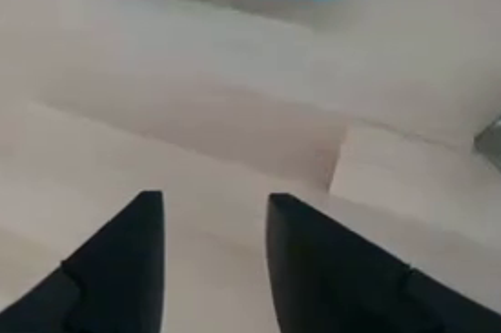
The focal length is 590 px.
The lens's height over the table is thirty-six centimetres.
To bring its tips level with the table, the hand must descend twenty-six centimetres.
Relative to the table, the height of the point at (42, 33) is zero centimetres.
